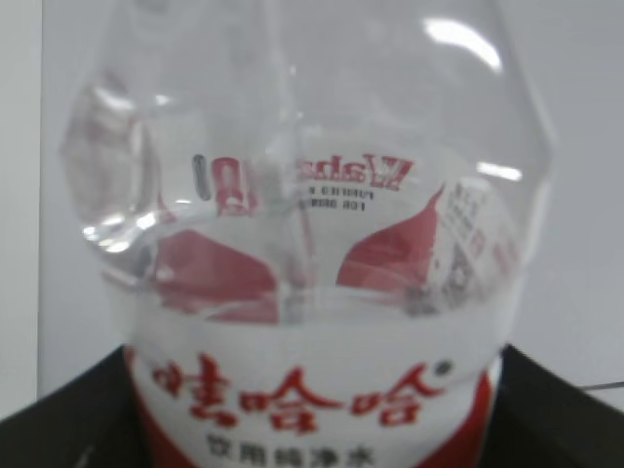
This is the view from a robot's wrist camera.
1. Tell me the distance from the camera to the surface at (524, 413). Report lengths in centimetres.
6.6 cm
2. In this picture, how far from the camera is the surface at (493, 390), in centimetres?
7.3 cm
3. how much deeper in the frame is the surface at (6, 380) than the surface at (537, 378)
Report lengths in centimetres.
25.5 cm
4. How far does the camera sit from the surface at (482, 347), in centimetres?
8.6 cm
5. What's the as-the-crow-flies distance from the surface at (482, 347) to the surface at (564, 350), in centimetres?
26.5 cm
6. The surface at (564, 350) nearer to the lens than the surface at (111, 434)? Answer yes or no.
no
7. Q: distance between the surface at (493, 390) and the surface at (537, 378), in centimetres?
0.9 cm
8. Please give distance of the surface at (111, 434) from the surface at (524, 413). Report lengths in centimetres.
5.6 cm
